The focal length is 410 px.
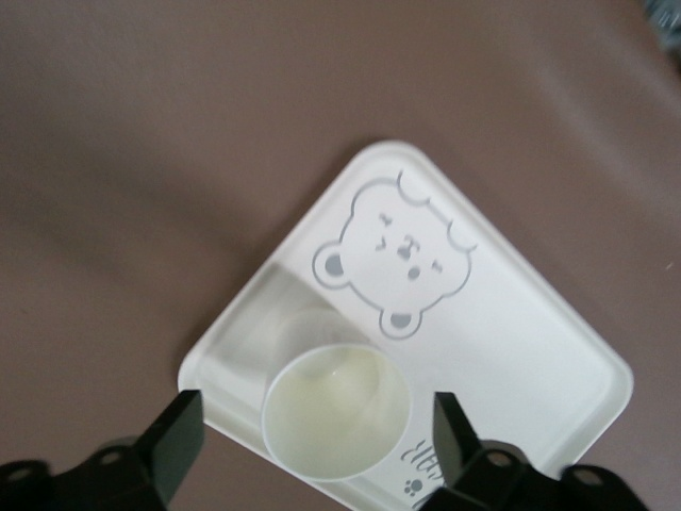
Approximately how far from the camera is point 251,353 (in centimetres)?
27.0

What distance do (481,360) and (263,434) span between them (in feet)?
0.608

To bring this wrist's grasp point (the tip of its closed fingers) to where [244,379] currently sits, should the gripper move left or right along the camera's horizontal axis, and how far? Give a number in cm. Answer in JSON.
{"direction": "left", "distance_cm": 5.6}

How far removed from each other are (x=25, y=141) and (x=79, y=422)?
174 mm

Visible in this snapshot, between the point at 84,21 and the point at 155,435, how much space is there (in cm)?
21.9

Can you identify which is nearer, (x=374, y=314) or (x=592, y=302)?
(x=374, y=314)

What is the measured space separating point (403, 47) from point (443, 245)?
129mm

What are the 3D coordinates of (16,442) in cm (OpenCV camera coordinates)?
(-20.5, 11.4, 25.7)

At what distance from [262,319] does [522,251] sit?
0.193 meters

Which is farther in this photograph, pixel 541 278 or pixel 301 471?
pixel 541 278

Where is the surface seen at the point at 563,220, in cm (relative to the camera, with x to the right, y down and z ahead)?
(16.3, -2.9, 30.4)

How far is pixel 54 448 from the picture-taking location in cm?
26.3

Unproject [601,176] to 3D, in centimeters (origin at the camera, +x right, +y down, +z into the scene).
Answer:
(19.1, -6.2, 30.3)

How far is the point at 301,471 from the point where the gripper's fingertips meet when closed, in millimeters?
62

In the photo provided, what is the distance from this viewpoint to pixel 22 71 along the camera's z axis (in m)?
0.217

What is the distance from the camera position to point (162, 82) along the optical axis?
9.11 inches

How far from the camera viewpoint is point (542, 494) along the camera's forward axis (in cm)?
10.1

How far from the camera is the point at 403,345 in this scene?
0.967ft

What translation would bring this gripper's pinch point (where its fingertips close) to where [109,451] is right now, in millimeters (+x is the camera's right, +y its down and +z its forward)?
(-53, -11, -54)

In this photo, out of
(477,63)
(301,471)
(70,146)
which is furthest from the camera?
(477,63)

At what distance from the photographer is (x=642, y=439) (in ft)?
1.217

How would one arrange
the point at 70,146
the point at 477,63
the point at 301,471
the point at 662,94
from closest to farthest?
the point at 301,471 → the point at 70,146 → the point at 477,63 → the point at 662,94

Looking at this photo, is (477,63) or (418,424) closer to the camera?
(477,63)

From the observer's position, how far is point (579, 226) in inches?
12.12

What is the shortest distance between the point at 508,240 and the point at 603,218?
0.267ft

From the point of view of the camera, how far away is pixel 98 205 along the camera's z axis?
238 mm

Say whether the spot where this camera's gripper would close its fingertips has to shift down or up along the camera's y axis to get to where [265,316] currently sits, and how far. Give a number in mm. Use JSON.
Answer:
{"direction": "up", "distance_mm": 26}
